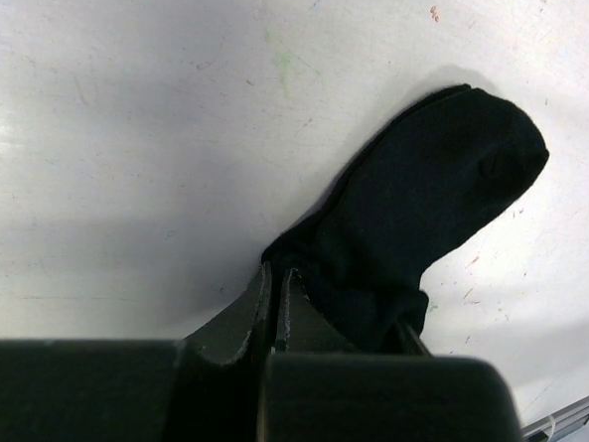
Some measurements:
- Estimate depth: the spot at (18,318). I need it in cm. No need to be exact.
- 12 cm.
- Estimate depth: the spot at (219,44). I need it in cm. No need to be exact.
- 11 cm.
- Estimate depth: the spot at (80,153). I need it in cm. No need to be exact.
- 11 cm.
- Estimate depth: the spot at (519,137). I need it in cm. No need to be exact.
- 17 cm.
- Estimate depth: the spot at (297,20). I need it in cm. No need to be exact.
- 12 cm.
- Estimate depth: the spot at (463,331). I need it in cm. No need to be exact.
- 27 cm.
